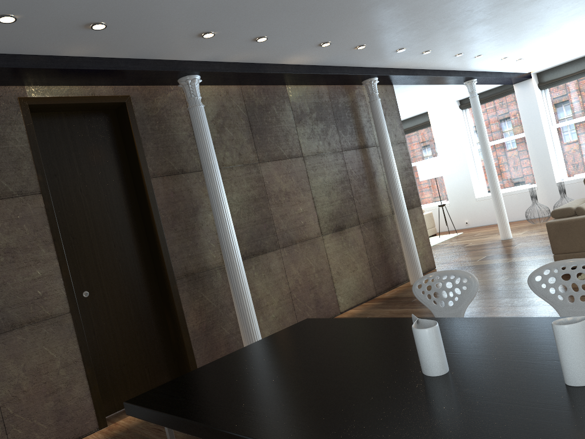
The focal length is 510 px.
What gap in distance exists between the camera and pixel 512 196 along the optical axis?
441 inches

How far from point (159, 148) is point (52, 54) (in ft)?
4.26

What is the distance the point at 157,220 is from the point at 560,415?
406 cm

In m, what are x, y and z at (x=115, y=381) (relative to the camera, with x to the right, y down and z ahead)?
(-1.59, 1.46, 4.55)

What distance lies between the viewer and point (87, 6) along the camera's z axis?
3.31 meters

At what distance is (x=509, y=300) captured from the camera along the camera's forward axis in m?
5.09

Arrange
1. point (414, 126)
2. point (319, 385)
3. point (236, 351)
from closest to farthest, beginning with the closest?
point (319, 385), point (236, 351), point (414, 126)

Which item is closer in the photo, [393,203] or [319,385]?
[319,385]

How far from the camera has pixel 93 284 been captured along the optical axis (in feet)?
14.9

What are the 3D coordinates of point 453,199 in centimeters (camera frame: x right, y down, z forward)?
(389, -49, 1221)

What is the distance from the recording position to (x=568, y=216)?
226 inches

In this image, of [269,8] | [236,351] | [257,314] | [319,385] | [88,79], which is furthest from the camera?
[257,314]

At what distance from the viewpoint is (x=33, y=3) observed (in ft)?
10.2

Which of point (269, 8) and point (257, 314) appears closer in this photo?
point (269, 8)

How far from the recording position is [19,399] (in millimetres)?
3827

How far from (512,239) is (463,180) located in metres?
3.36

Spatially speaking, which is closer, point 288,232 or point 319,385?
point 319,385

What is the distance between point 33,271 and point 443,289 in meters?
3.12

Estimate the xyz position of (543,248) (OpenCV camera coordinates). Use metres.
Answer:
(3.64, 0.43, 7.35)

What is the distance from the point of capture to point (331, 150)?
6.60m

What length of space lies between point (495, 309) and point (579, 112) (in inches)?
287

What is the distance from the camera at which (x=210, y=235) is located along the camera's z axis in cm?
518

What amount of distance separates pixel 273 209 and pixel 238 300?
127cm
